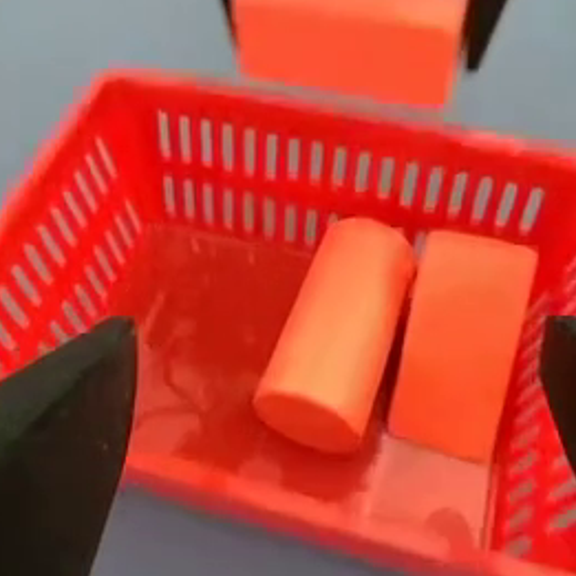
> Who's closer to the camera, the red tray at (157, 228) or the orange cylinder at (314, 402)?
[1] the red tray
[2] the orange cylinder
[2]
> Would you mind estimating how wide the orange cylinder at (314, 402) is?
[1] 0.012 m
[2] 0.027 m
[2]
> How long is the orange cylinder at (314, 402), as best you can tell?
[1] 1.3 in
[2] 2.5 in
[2]
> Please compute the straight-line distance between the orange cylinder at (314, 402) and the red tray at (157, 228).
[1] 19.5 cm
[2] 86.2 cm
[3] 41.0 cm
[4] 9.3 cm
[4]
